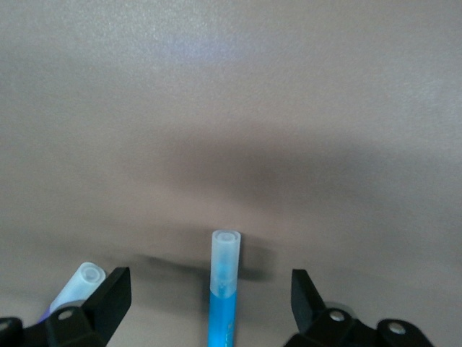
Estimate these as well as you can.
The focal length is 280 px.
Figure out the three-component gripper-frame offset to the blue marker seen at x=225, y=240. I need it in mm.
right 7 / up 25 / back 9
